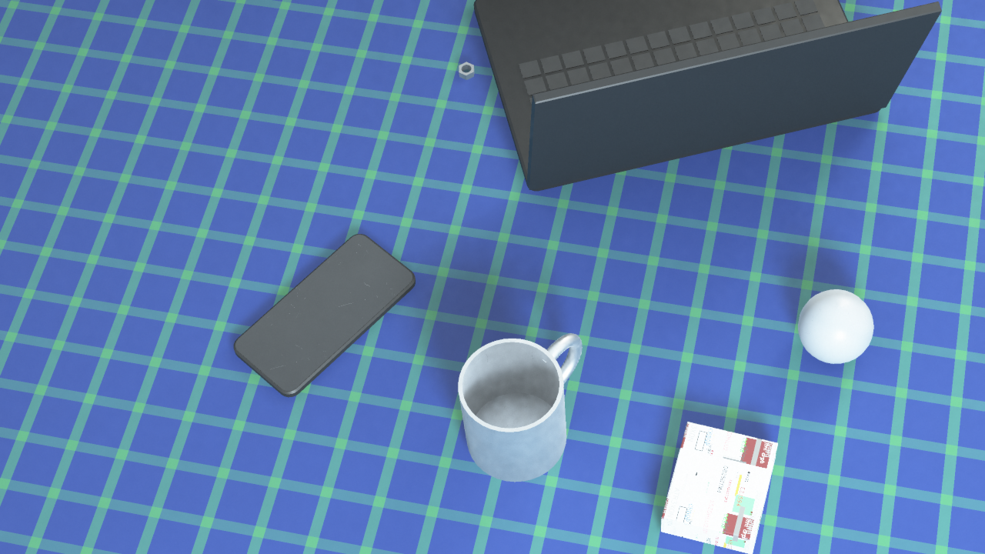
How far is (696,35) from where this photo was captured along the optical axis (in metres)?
1.515

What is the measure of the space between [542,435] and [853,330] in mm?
249

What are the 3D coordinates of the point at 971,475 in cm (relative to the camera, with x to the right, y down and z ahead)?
(35.4, 14.7, 130.1)

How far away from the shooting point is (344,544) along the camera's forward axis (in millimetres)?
1303

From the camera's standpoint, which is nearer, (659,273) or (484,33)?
(659,273)

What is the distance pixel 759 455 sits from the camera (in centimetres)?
128.9

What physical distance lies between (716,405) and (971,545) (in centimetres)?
21.3

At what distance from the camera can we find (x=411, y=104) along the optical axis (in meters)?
1.512

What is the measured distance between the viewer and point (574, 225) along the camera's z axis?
143.7 cm

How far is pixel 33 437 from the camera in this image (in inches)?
53.77

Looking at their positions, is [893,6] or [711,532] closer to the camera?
[711,532]

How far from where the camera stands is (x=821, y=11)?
1522 mm

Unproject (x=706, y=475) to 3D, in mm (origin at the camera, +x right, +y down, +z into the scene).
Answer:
(156, 145, 1284)

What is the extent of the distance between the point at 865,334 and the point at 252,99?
1.854 feet

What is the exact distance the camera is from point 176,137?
1509 millimetres

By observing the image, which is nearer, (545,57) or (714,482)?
(714,482)

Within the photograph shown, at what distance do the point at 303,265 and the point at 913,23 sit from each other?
515mm
